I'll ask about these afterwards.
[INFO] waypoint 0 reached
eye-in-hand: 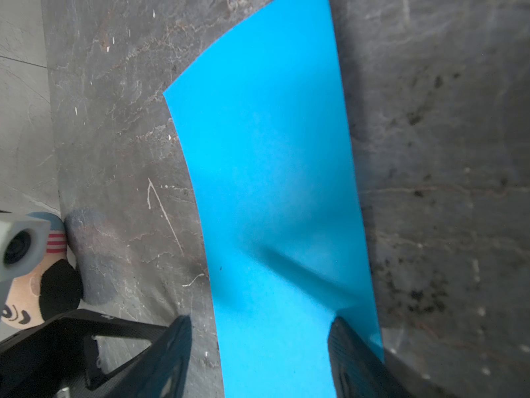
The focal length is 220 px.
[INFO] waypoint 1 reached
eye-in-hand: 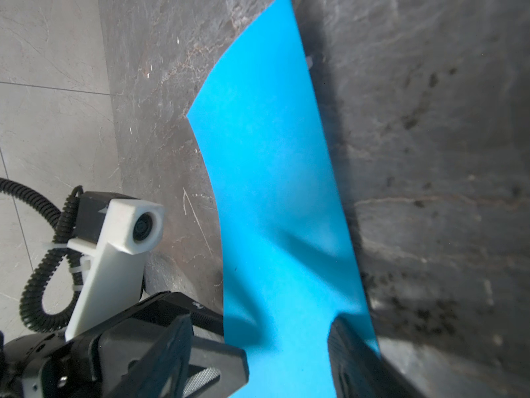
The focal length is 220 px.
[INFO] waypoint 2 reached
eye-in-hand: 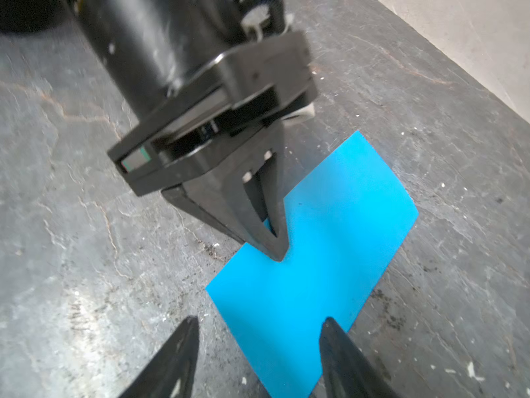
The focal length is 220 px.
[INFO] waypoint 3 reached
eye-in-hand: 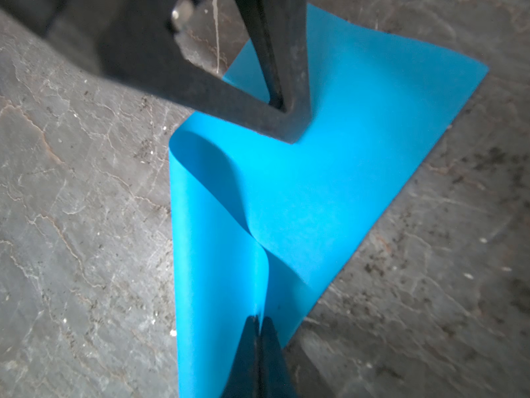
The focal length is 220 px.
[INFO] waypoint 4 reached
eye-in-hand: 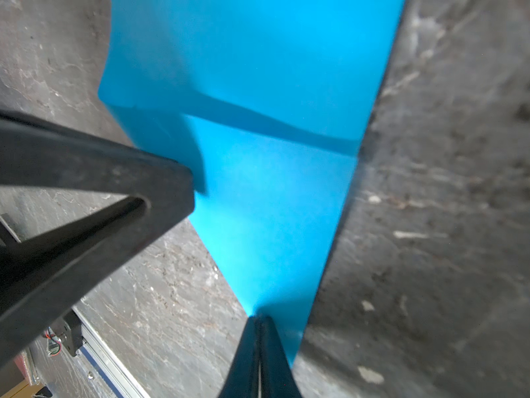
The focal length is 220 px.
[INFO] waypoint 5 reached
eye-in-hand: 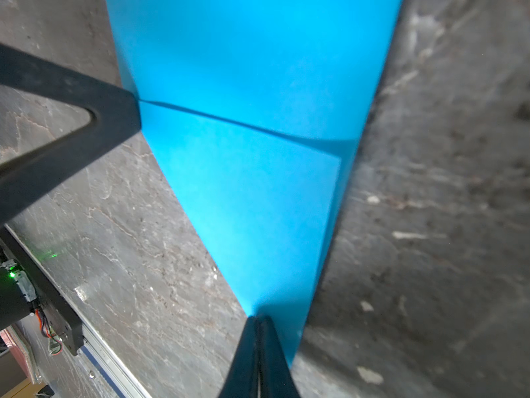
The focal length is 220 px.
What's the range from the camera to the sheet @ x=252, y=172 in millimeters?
73
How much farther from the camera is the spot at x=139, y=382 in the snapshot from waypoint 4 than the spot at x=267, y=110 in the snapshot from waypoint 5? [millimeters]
135
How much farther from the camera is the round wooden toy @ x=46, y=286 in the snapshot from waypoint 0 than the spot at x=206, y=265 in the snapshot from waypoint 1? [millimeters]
131
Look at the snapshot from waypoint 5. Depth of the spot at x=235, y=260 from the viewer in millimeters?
90
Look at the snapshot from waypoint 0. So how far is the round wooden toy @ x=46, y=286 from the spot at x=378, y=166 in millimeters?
456
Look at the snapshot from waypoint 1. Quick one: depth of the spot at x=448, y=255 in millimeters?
64
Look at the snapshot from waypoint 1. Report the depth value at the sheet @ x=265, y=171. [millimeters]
114
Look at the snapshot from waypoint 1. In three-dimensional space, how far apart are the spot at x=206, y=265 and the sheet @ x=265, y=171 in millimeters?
113
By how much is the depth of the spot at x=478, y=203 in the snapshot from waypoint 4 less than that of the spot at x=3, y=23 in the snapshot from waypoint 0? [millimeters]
308
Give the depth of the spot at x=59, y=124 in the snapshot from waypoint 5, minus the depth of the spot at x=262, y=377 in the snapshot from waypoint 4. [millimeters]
59
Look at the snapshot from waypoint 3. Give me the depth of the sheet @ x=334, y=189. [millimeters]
94
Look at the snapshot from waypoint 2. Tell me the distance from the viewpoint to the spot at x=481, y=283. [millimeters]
198
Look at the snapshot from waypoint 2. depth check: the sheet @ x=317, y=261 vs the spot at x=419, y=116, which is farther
spot at x=419, y=116
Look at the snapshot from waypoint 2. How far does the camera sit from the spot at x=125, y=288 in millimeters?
153
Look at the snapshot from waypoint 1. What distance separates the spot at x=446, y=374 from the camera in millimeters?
68
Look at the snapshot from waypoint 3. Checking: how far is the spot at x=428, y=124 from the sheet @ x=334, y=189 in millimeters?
42
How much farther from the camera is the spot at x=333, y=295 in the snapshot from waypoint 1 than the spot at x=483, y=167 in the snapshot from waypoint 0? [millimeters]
31
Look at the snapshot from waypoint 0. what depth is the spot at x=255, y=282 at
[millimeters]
120
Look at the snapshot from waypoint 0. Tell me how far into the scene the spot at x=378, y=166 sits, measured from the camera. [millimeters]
80
